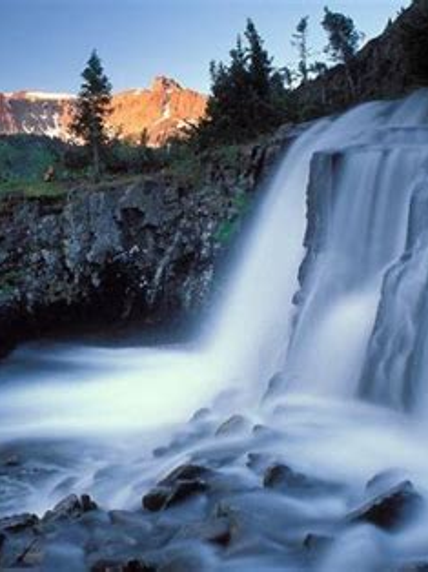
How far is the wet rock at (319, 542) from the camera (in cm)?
622.7
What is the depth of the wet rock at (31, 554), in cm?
632.8
